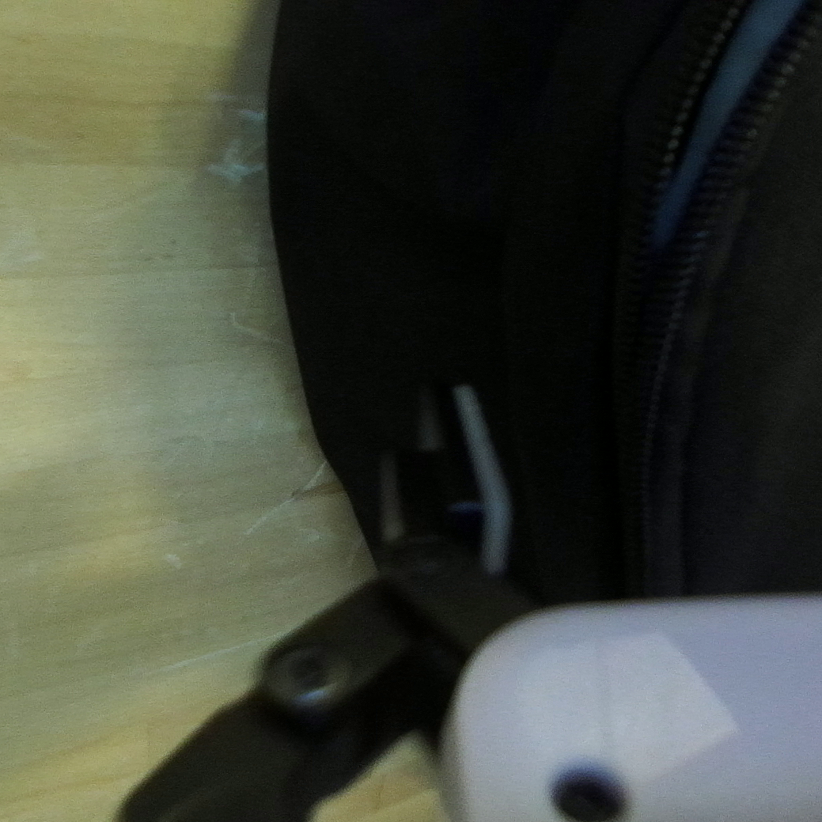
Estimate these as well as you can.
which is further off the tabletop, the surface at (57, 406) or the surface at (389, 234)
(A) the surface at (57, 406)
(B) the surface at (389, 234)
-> (B)
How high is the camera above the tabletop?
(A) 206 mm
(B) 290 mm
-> (A)
